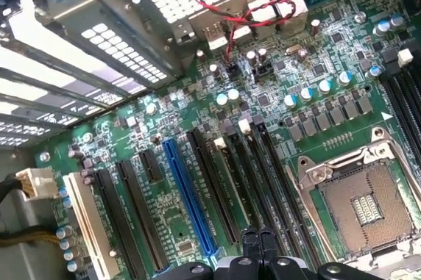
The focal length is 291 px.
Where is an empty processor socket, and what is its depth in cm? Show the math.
Pixel: (365, 207)
Edge pixels: (350, 170), (383, 246)
Apparent span = √((383 - 350)² + (246 - 170)²) = 83 px
True span ≈ 5.8 cm
Depth = focal length × true span / apparent span = 291 × 5.8 / 83 = 20.3 cm
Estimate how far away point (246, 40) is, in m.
0.22
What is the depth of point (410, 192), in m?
0.20
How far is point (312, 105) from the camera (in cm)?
21.2
